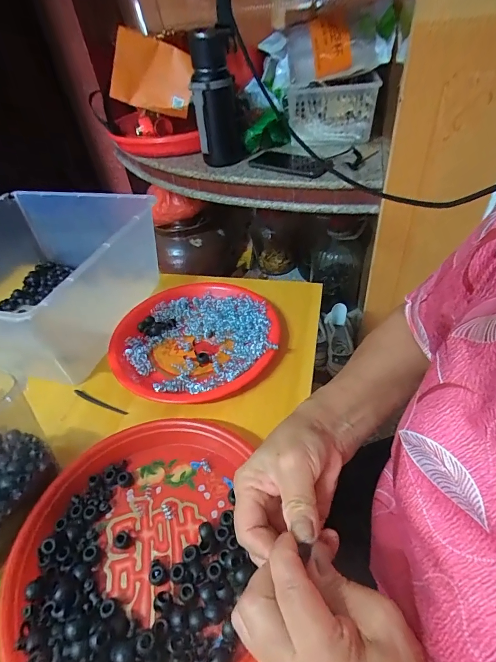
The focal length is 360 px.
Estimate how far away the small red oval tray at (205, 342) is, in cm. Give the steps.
Edges: (108, 343), (280, 342)
True span across the line of sight ≈ 23.9 cm
Span in pixels = sqrt((280 - 108)^2 + (343 - 342)^2) = 172 px
Distance = focal length * true span / span in pixels = 360 * 23.9 / 172 = 50.0 cm
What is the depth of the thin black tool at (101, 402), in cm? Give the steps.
Edges: (74, 390), (126, 415)
True span across the line of sight ≈ 7.2 cm
Span in pixels = sqrt((126 - 74)^2 + (415 - 390)^2) = 58 px
Distance = focal length * true span / span in pixels = 360 * 7.2 / 58 = 44.7 cm
